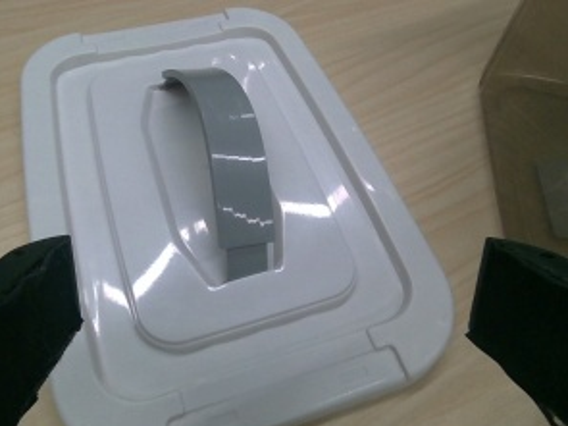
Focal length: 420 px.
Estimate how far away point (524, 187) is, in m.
0.219
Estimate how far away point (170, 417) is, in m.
0.151
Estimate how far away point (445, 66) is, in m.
0.269
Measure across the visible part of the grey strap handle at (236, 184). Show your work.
Actual size ≈ 9.4 cm
Endpoints: (202, 72), (263, 269)
Apparent size = √((263 - 202)² + (269 - 72)²) = 206 px
